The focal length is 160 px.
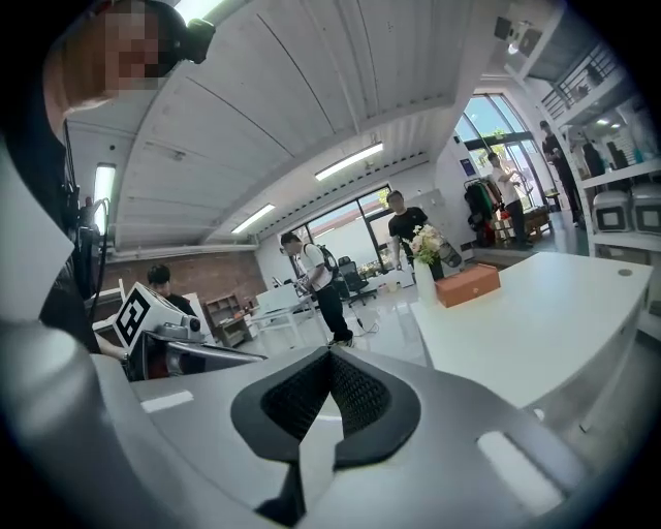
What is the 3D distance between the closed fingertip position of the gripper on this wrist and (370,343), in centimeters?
194.3

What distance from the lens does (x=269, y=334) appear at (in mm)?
3584

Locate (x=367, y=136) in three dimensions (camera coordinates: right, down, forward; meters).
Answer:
(0.598, -2.216, 2.114)

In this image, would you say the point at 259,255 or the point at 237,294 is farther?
the point at 259,255

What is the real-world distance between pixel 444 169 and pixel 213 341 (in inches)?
250.62

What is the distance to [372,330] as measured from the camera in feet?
6.90

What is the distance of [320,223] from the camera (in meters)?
4.49

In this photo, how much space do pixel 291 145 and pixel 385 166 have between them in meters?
2.54

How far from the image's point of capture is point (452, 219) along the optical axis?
3047mm

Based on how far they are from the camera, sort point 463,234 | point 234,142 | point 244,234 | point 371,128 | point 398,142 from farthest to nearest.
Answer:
point 244,234 → point 463,234 → point 398,142 → point 371,128 → point 234,142

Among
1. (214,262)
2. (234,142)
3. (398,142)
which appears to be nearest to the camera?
(234,142)

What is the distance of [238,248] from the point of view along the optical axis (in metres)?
4.00

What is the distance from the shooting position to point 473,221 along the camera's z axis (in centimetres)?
272.8

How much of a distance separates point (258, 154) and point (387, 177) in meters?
3.03

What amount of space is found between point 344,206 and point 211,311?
4331mm

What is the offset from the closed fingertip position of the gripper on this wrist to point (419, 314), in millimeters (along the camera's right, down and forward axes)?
(352, 124, 443)

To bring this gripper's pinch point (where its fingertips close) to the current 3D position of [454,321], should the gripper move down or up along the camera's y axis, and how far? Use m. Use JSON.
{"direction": "down", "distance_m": 0.112}

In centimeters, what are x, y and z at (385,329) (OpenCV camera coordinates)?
(73.6, 80.9, 197.5)

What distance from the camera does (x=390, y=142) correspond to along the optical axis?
2.41 metres

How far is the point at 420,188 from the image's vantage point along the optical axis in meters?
3.24

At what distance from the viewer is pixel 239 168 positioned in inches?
73.49

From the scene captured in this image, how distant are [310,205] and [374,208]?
68.56 inches

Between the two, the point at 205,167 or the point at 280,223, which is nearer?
the point at 205,167

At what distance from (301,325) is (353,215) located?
317.4cm

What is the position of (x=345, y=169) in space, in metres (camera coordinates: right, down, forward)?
(0.304, -2.149, 3.029)

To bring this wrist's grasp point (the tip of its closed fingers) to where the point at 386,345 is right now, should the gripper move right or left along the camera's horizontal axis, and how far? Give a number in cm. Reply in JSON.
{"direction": "right", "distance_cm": 63.4}

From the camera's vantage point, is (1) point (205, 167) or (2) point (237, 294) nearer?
(1) point (205, 167)
